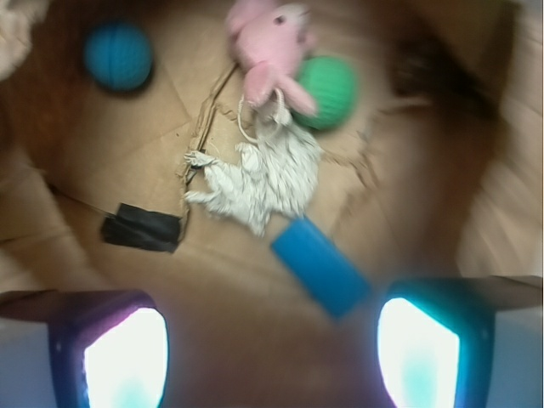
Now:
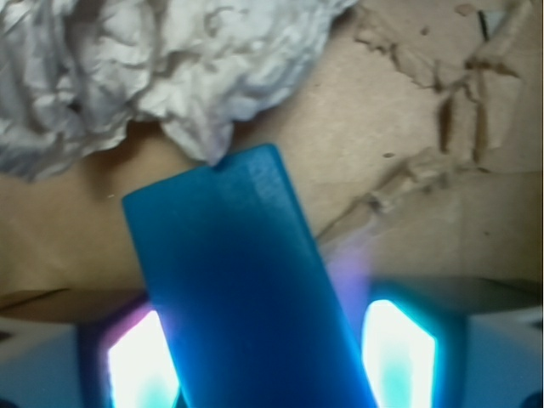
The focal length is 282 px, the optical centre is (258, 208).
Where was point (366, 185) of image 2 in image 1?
[342, 202]
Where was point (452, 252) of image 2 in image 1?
[379, 211]
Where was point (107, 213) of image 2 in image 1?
[266, 240]
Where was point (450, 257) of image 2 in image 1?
[379, 213]
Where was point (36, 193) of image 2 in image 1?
[240, 243]
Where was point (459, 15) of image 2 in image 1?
[353, 136]
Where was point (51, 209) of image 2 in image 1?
[247, 246]
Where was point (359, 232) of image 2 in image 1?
[346, 216]
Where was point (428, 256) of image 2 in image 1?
[371, 215]
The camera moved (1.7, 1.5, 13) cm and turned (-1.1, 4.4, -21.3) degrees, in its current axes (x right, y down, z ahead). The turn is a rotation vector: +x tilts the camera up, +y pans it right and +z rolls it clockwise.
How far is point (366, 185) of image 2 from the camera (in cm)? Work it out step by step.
In image 1: (342, 202)
Lens distortion: small
Corrected for the turn = (342, 202) rotated by (1.1, -4.4, 21.3) degrees = (317, 223)
Parallax in x = 317 - 366 = -49 px
Pixels from centre = 317 - 258 = 59 px
Depth = (focal length × move right - pixels from centre × move ahead) / parallax = (282 × 1.7 - 59 × 13) / (-49) = (479.4 - 767) / (-49) = -287.6 / (-49) = 5.9 cm
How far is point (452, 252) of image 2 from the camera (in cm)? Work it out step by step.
In image 1: (379, 211)
Lens distortion: too large to triangulate
Depth ≈ 6.0 cm
